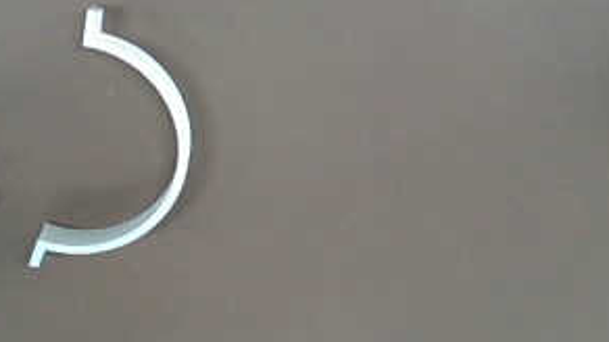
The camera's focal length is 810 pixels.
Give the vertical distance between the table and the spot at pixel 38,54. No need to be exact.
It's 0.00 meters up.

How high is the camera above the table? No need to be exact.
It's 0.55 meters up.

